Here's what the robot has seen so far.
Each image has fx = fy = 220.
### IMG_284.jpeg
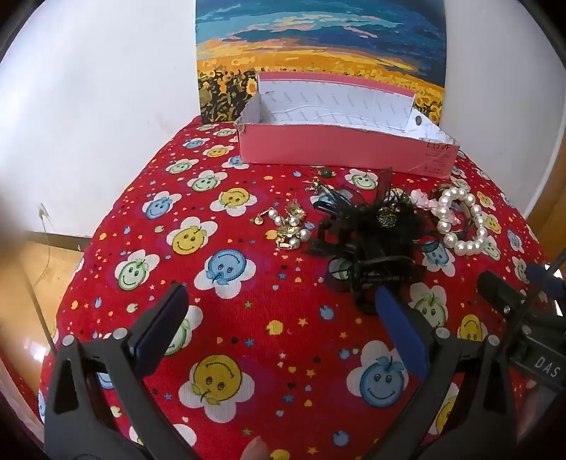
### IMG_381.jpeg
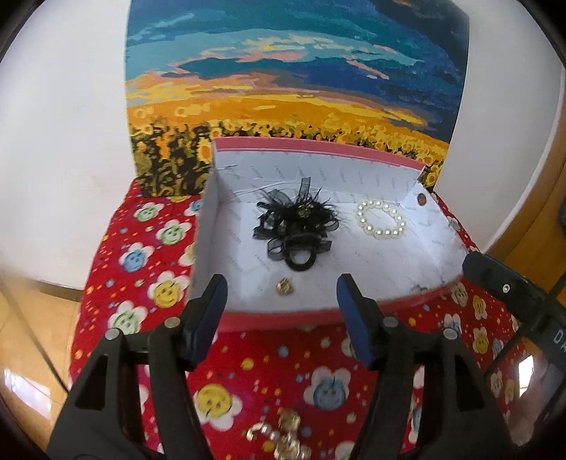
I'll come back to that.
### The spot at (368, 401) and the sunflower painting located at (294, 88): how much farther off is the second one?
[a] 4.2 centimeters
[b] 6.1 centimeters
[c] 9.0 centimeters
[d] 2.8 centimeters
c

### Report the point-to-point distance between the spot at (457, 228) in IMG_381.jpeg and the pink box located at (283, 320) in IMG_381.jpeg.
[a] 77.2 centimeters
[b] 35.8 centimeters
b

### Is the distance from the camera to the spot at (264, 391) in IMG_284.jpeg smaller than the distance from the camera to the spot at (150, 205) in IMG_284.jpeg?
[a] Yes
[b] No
a

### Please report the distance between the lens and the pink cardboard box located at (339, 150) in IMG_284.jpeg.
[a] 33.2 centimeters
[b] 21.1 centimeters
b

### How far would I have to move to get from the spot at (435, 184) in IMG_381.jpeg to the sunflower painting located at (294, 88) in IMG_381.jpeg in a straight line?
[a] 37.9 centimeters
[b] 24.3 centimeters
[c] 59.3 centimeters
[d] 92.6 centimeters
a

